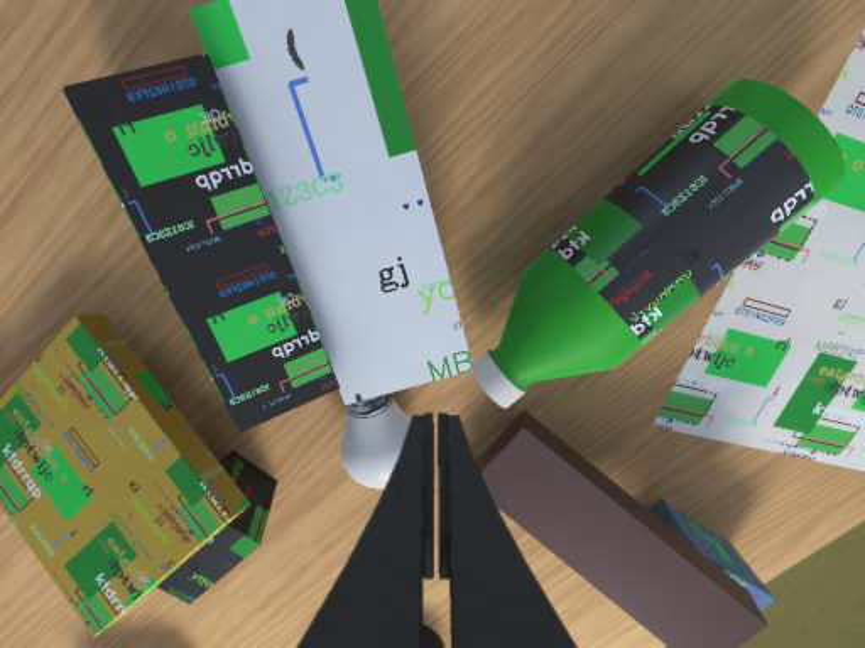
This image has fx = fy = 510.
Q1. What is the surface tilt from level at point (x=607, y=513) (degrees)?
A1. 20

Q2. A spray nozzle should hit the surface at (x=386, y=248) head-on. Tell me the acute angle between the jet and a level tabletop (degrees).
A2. 90

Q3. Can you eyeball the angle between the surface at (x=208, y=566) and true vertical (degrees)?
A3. 90

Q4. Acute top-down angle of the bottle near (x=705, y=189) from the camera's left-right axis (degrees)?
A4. 44

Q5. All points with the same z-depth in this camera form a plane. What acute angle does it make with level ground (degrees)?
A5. 24

